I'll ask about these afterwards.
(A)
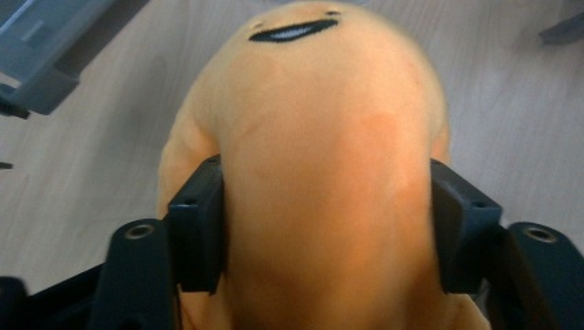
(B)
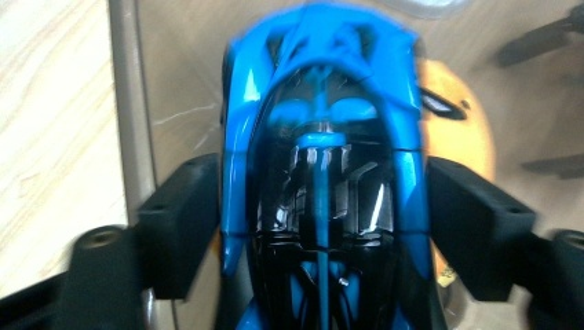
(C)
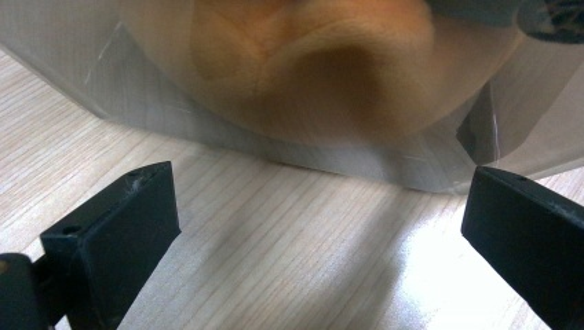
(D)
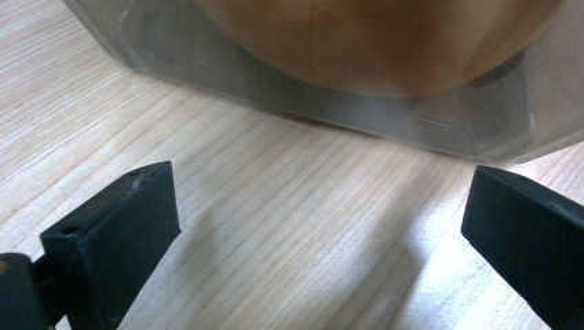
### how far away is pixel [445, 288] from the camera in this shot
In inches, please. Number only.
4.1

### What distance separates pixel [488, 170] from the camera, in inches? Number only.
3.2

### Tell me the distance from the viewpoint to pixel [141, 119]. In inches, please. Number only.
4.8

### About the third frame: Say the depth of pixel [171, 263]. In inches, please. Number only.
4.4

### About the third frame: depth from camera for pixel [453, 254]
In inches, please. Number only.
4.7

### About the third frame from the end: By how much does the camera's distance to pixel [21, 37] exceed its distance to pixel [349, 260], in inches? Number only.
7.0

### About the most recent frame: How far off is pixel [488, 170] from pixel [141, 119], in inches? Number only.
4.9

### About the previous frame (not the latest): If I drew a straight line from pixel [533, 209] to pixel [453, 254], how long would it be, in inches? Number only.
2.3

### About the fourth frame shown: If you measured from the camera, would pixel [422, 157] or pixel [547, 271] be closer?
pixel [547, 271]

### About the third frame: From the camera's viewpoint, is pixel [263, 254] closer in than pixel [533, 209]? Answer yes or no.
No

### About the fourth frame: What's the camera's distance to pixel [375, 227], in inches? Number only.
4.4

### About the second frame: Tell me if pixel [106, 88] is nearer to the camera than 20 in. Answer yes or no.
Yes

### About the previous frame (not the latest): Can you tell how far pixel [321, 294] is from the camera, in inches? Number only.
4.4

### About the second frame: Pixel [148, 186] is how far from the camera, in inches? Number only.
8.8

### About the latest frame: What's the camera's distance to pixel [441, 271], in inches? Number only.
4.2

